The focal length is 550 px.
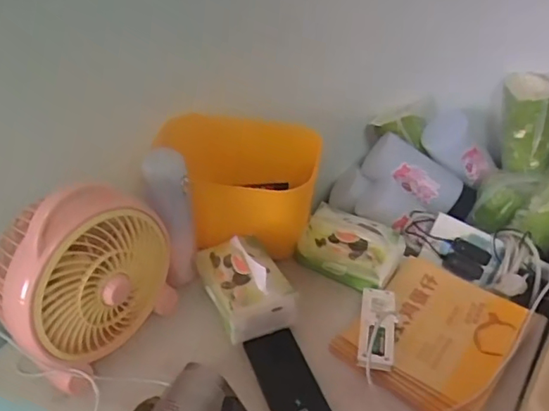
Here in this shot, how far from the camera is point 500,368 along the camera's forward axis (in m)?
0.682

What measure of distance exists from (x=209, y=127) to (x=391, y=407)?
50.0 cm

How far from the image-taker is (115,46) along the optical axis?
102.8 cm

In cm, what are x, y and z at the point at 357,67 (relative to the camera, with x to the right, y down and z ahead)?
(13.5, -22.3, 89.3)

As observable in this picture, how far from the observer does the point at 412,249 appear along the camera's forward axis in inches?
34.42

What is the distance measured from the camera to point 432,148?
965 mm

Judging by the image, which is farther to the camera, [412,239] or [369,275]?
[412,239]

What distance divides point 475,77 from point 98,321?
0.732 metres

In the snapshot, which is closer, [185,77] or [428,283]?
[428,283]

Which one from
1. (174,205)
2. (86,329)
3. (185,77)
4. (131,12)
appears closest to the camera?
(86,329)

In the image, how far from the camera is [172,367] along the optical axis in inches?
27.80

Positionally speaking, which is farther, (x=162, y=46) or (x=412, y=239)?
(x=162, y=46)

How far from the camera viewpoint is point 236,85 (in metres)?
1.007

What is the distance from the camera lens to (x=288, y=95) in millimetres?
1007

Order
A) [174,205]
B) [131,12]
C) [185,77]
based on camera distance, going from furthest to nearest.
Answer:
[185,77]
[131,12]
[174,205]

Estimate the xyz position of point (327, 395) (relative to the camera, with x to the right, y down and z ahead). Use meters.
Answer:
(0.064, 0.229, 0.664)

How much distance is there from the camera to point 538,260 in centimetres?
85.1

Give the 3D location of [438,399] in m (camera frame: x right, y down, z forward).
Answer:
(0.197, 0.232, 0.660)

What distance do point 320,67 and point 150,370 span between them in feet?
1.749

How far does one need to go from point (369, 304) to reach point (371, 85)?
39.5 cm

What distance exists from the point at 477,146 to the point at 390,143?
148 millimetres

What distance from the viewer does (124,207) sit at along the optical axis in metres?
0.654

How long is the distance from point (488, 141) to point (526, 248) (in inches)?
7.87
